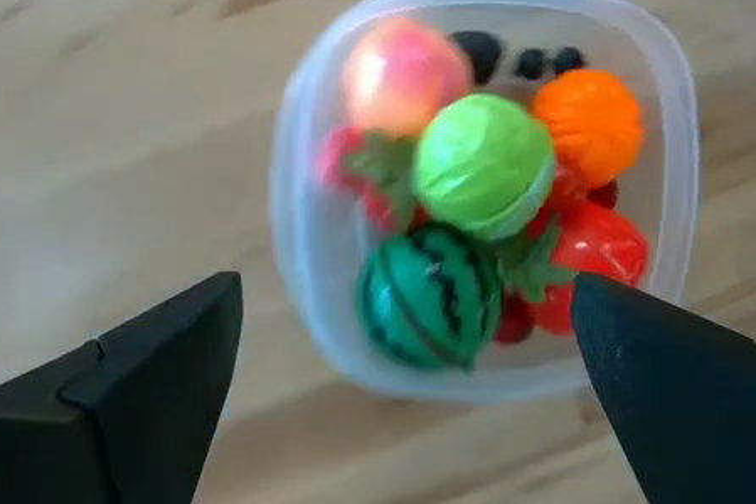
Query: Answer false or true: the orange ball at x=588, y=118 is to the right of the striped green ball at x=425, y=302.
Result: true
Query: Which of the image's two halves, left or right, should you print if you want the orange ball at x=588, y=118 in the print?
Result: right
